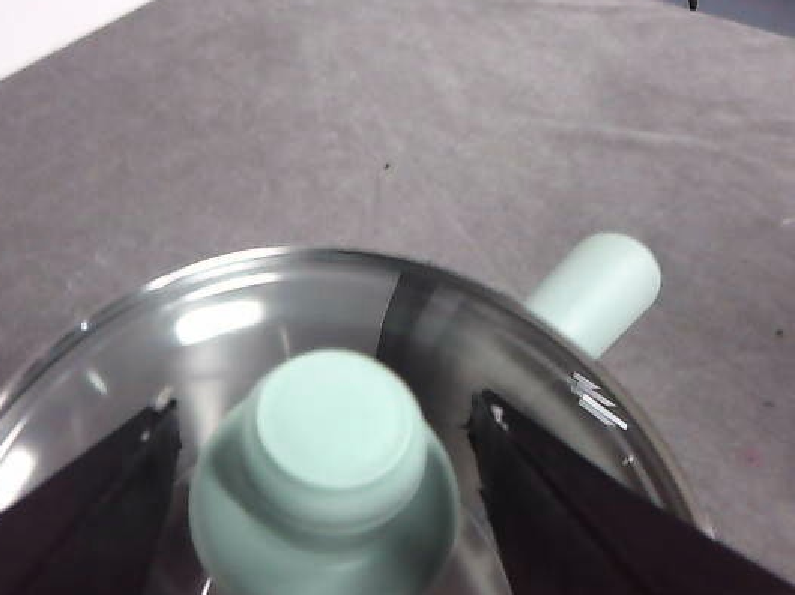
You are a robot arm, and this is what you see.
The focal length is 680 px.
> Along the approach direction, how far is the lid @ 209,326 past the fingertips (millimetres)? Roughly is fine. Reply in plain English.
About 58 mm, forward only.
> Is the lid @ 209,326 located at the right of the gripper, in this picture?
no
